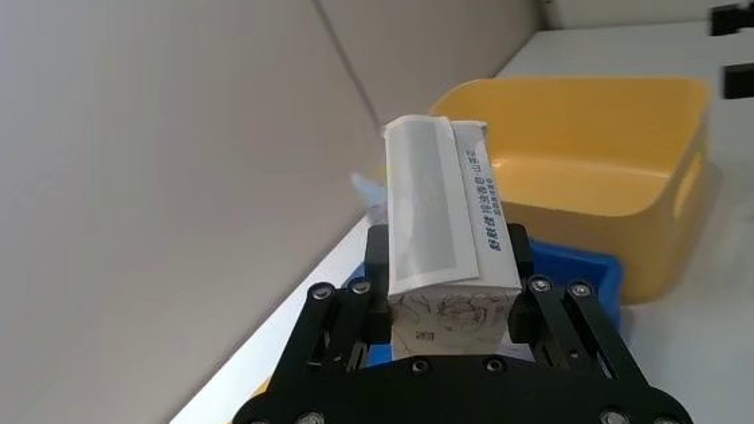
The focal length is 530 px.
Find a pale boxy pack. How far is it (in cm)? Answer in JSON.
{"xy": [451, 279], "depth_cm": 13.9}
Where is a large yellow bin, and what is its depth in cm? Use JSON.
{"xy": [601, 156], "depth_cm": 56.9}
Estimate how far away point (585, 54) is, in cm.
84.1
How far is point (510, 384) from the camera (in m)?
0.105
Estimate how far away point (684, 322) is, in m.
0.447
